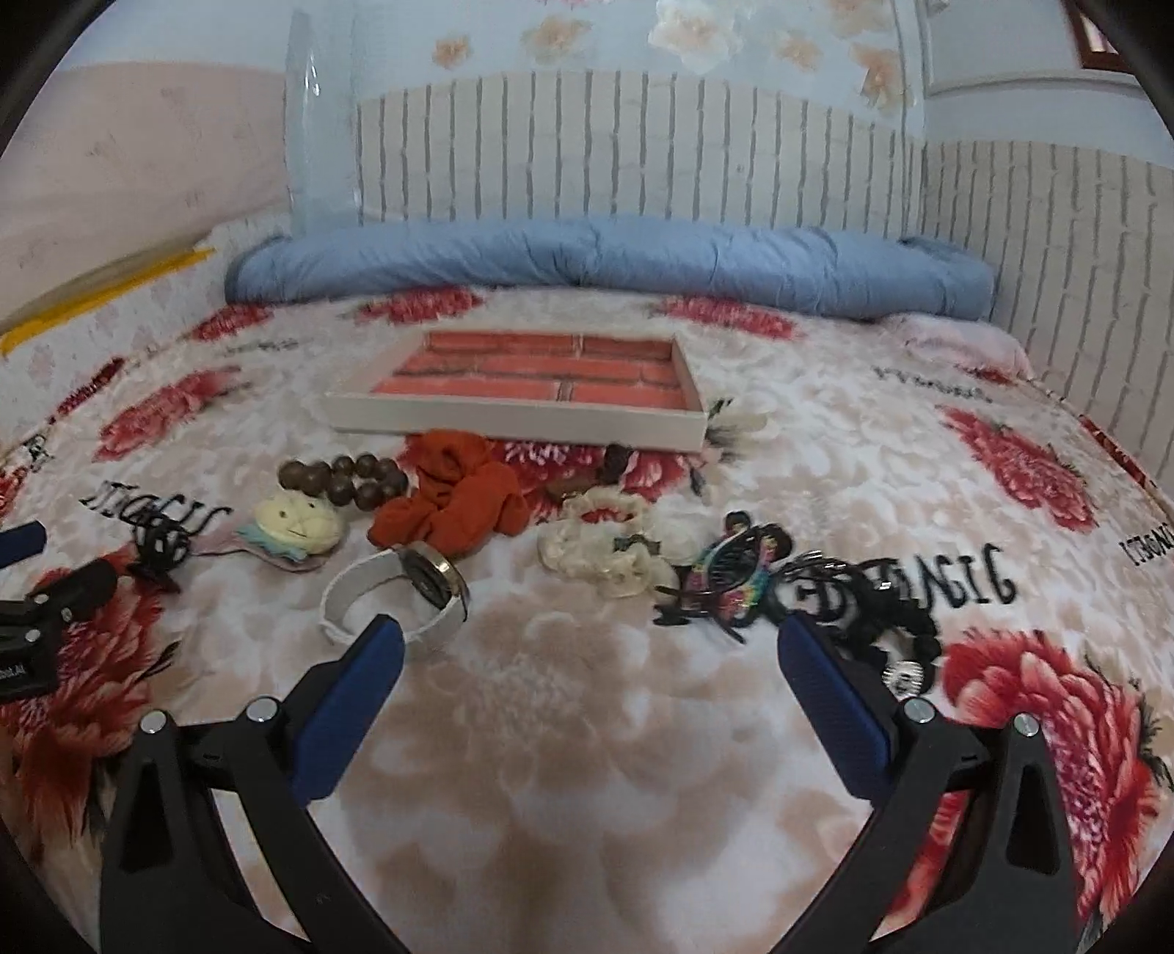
**Question:** To grasp the cream scrunchie, what opening width is needed?
**Answer:** 2.9 inches.

**Question:** how far away is the floral blanket located at (588, 776) from the cream scrunchie located at (577, 548)
**Answer:** 5.3 inches.

**Question:** Could you estimate how far the cream scrunchie is from the camera?
**Answer:** 10.1 inches.

